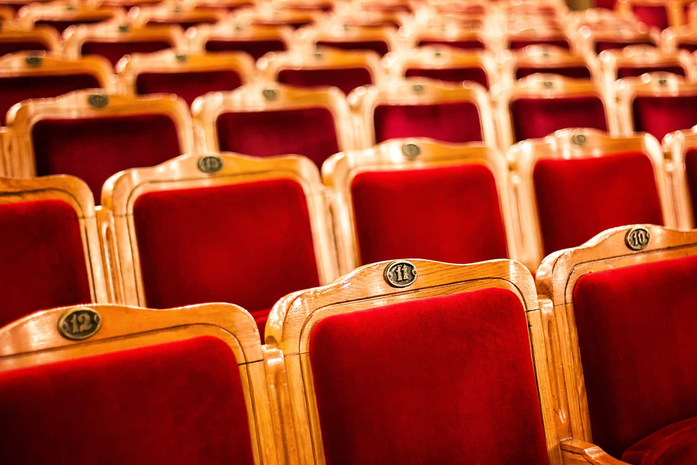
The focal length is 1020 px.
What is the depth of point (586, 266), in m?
1.96
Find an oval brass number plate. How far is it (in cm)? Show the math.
Location: (79, 323)
Edge pixels: (58, 328), (101, 319)
Size in pixels = sqrt((101 - 58)^2 + (328 - 319)^2) = 44 px
True size: about 7.0 cm
Distance from the camera = focal length * true size / size in pixels = 1020 * 7.0 / 44 = 162.3 cm
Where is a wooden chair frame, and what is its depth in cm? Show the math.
Location: (194, 177)
Edge pixels: (104, 227), (321, 192)
Size in pixels = sqrt((321 - 104)^2 + (227 - 192)^2) = 220 px
True size: about 47.5 cm
Distance from the camera = focal length * true size / size in pixels = 1020 * 47.5 / 220 = 220.2 cm
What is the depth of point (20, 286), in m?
1.98
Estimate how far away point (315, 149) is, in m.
2.72
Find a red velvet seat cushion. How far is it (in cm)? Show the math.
Location: (225, 245)
Edge pixels: (138, 249), (311, 239)
Size in pixels = sqrt((311 - 138)^2 + (249 - 239)^2) = 173 px
True size: about 37.3 cm
Distance from the camera = focal length * true size / size in pixels = 1020 * 37.3 / 173 = 219.9 cm
